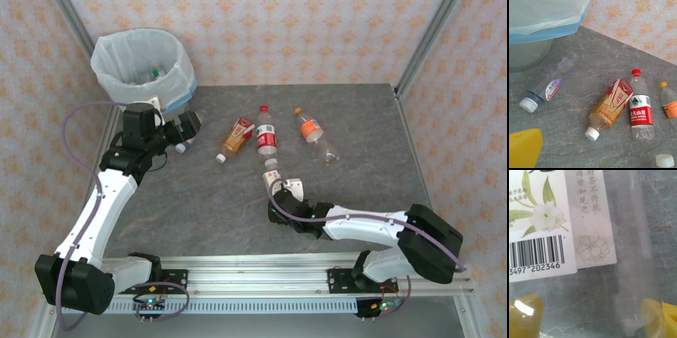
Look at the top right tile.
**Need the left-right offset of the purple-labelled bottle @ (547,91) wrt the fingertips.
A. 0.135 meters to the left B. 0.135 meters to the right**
A

